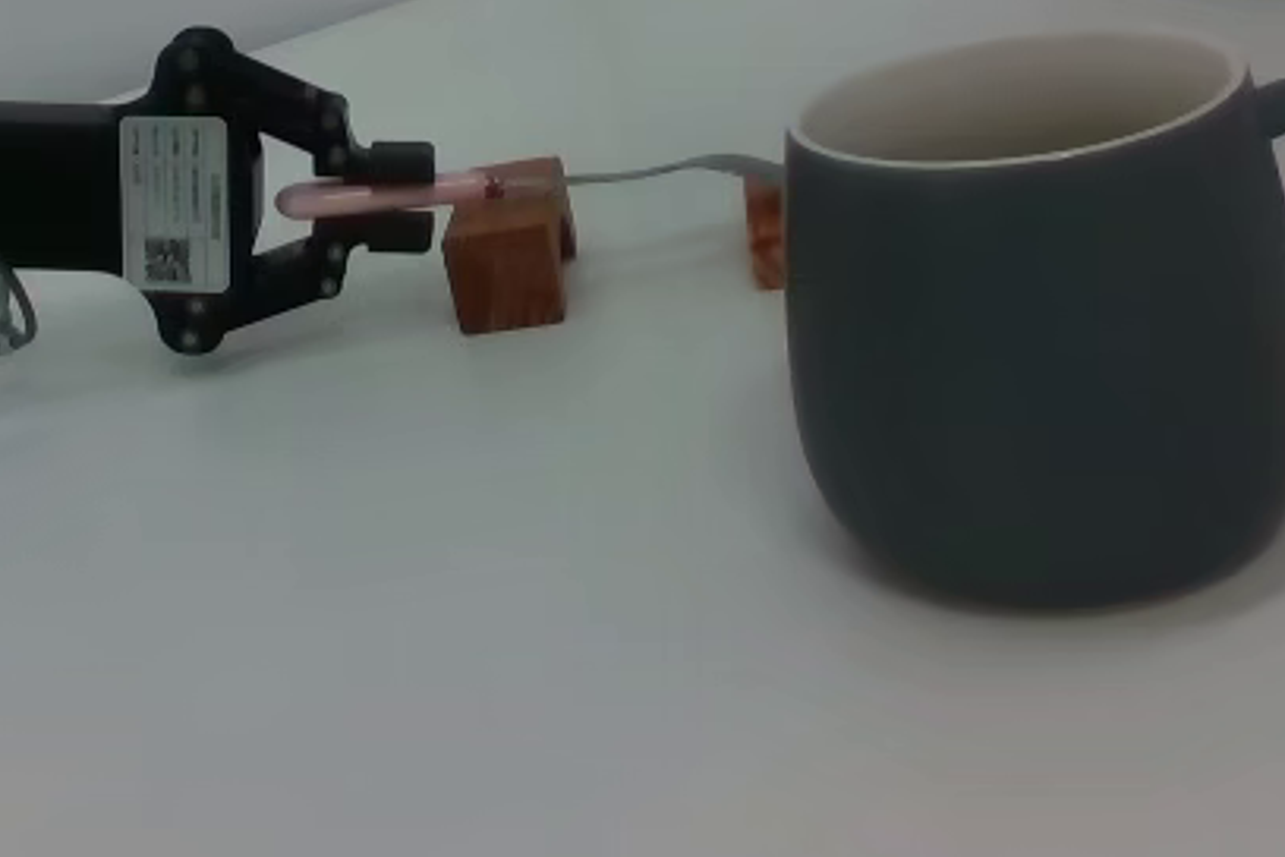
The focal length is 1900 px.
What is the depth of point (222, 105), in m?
0.514
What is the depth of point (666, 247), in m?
0.557
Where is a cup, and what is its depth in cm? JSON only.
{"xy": [1059, 360], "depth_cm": 32.4}
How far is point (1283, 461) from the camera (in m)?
0.337
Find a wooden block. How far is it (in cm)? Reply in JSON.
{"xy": [508, 250], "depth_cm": 51.2}
